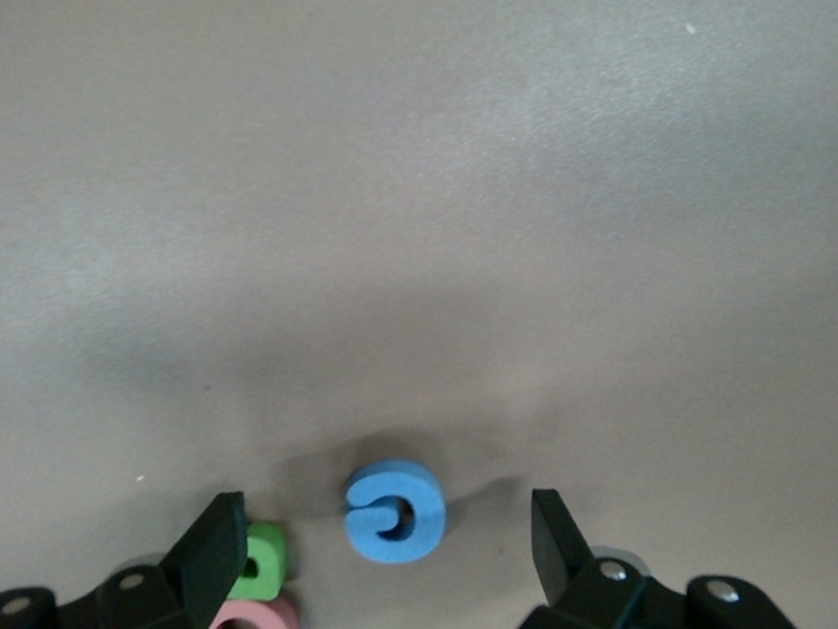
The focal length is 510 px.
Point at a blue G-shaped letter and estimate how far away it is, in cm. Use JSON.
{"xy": [394, 497], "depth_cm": 16.1}
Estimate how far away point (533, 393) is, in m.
0.156
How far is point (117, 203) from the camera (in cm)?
14.6
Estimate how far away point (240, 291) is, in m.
0.151
